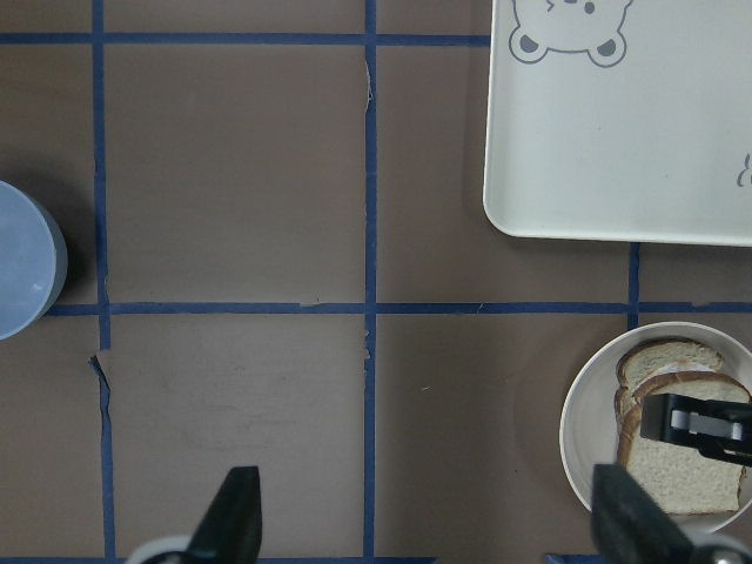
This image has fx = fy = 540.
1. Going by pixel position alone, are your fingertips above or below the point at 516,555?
Above
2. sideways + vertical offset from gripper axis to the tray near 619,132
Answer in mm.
Right: 200 mm, up: 155 mm
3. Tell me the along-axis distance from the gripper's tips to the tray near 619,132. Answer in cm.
34.7 cm
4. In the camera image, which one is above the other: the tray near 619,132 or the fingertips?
The tray near 619,132
